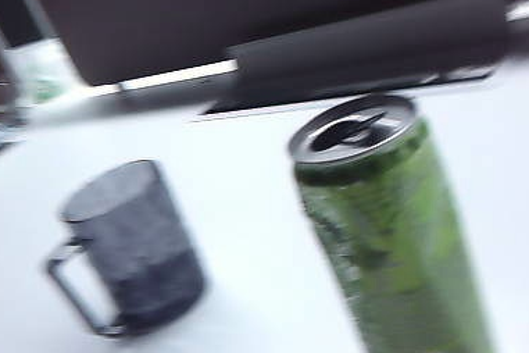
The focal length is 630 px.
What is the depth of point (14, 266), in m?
0.647
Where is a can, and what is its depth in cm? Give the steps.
Location: (372, 185)
Edges: (342, 286), (464, 243)
Span in pixels = √((464 - 342)² + (286 - 243)²) = 129 px
Physical span ≈ 5.3 cm
Depth = focal length · physical span / span in pixels = 630 · 5.3 / 129 = 25.9 cm
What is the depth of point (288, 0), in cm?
79.1
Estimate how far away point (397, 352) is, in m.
0.270
